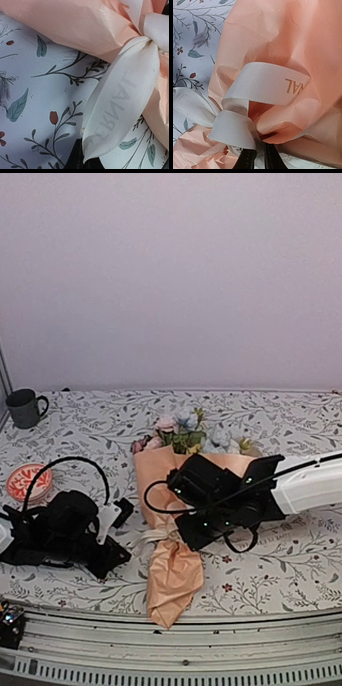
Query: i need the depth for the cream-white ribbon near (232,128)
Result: around 3.2 in
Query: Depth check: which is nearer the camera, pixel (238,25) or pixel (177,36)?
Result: pixel (238,25)
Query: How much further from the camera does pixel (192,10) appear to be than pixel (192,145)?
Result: around 2.7 in
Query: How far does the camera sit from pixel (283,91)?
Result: around 3.2 in
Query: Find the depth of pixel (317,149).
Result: around 3.1 in
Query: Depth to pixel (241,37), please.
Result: around 3.7 in
